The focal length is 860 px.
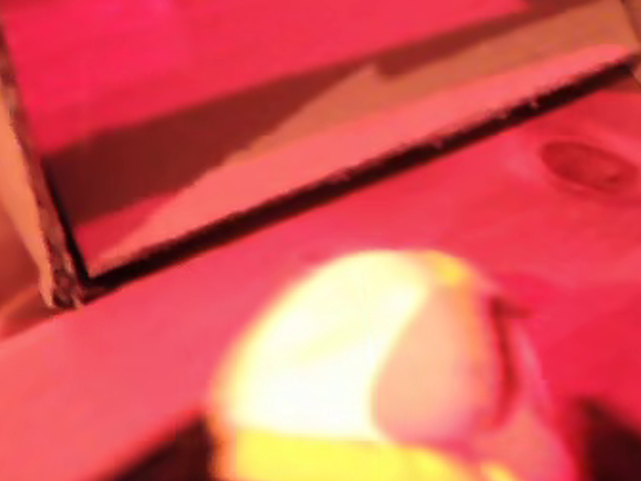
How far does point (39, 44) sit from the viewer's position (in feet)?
0.50

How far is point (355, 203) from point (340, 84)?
0.03m

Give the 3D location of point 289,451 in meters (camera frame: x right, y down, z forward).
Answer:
(-0.004, 0.026, 0.109)

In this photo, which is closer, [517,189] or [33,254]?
[33,254]

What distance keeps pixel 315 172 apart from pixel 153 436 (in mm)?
58

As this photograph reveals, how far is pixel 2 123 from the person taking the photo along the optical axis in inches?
4.97

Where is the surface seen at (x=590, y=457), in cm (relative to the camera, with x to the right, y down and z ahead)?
(3.5, 2.8, 10.9)

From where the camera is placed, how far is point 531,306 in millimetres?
169

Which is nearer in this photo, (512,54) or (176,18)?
(176,18)

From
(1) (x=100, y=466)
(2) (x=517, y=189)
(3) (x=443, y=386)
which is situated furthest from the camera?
(2) (x=517, y=189)

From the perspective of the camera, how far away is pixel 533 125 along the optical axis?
19.7 cm

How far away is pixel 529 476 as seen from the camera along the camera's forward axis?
10.6 cm

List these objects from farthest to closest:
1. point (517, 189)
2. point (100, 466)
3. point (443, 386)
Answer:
point (517, 189), point (100, 466), point (443, 386)

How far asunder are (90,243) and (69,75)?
0.099 ft

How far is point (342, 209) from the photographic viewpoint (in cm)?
17.9

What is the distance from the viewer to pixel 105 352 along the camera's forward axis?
15.8 cm

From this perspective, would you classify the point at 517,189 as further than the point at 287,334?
Yes

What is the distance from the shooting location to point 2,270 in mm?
166

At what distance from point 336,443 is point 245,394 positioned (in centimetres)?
1.6

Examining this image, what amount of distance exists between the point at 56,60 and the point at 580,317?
0.11 metres

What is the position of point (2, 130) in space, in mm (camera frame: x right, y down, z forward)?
(-46, -16, 129)

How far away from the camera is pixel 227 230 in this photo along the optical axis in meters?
0.17

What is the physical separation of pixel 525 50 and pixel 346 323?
0.10 m
